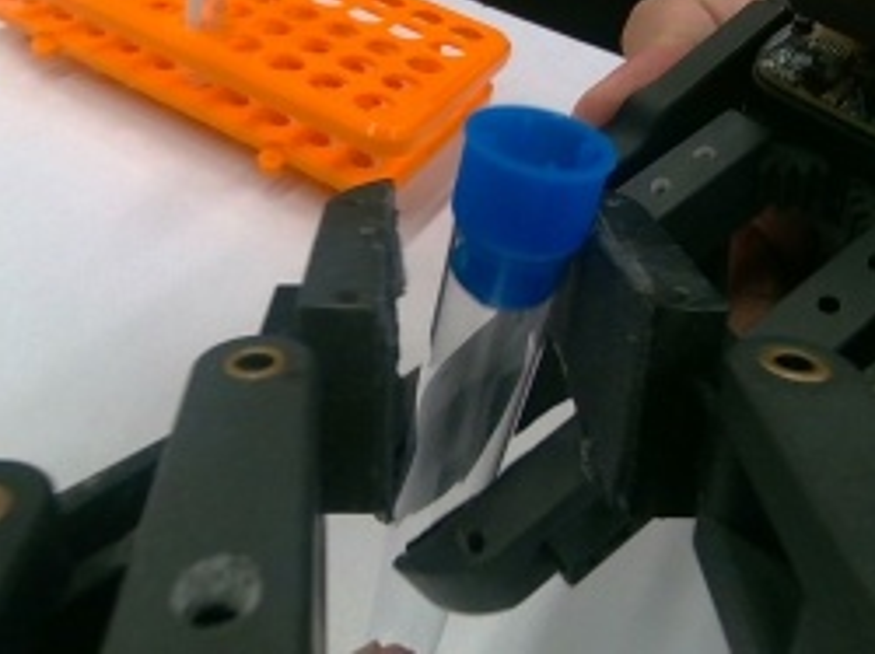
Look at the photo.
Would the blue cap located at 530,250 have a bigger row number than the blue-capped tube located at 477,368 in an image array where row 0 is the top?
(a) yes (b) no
(b) no
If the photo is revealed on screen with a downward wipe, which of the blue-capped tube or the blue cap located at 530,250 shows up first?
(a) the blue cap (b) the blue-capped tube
(a) the blue cap
